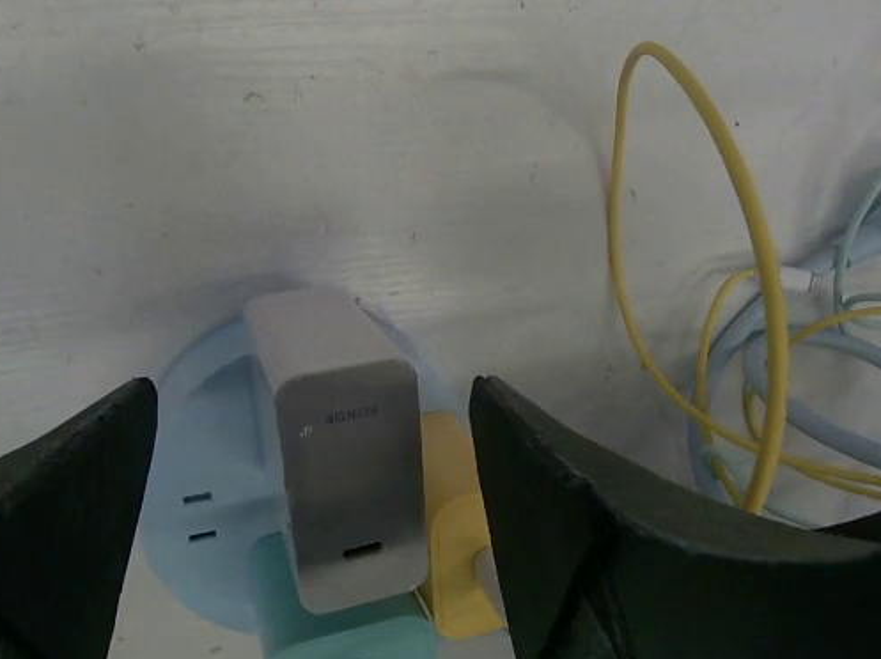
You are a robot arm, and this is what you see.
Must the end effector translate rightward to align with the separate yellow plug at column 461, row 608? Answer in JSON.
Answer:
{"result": true}
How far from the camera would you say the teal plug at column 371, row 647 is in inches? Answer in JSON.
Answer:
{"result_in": 6.6}
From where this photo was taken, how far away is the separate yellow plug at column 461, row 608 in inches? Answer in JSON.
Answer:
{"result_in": 6.8}
